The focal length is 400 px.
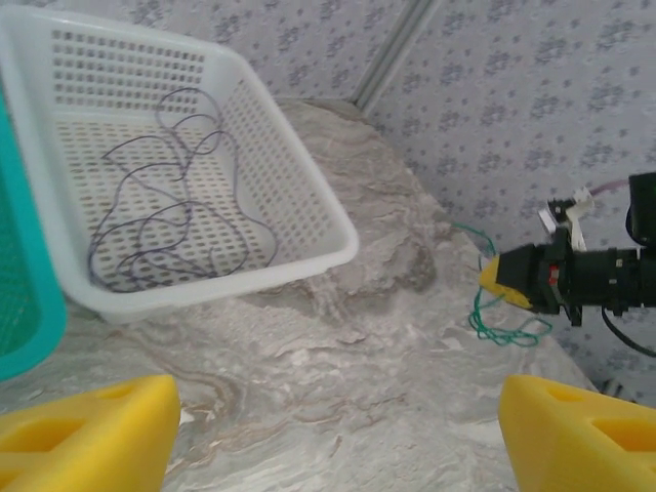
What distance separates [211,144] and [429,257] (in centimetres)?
36.8

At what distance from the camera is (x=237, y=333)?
40.2 centimetres

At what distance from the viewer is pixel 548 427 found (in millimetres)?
74

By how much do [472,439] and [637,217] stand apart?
0.960 feet

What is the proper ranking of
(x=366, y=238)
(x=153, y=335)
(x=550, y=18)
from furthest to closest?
(x=550, y=18)
(x=366, y=238)
(x=153, y=335)

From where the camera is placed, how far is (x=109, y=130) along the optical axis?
18.61 inches

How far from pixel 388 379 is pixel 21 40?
0.51 m

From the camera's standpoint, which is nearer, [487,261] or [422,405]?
[422,405]

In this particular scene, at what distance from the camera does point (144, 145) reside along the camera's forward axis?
48.5 cm

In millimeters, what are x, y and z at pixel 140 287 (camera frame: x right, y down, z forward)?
(-180, 38, 375)

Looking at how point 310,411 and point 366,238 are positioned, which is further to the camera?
point 366,238

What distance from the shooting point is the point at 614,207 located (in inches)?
25.06

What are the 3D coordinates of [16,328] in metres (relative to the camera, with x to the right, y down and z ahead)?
(-0.210, 0.054, 0.264)

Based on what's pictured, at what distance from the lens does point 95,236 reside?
384 millimetres

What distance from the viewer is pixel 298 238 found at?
1.494 feet

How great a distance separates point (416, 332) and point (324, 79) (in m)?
0.53

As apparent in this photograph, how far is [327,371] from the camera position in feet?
1.40

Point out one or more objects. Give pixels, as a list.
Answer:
- dark cable (175, 214)
- green cable (502, 335)
